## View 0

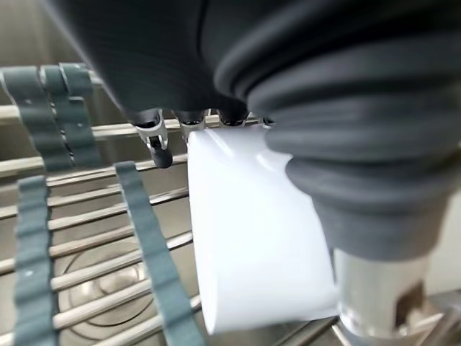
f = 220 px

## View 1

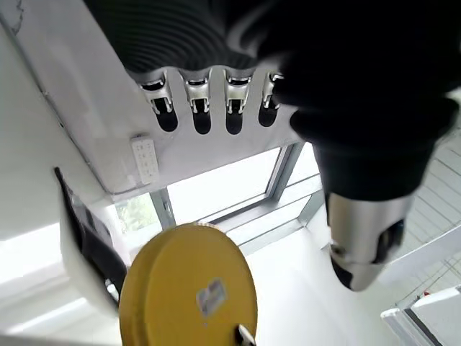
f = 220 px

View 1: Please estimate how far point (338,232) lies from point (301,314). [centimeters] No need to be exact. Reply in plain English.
Going straight from point (338,232) to point (301,314) covers 238 centimeters.
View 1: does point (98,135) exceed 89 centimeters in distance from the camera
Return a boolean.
false
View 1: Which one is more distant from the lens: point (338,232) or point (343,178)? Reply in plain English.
Given point (338,232) and point (343,178), the farther one from the lens is point (338,232).
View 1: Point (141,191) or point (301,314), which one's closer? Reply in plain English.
For point (301,314) versus point (141,191), closer to the camera is point (141,191).
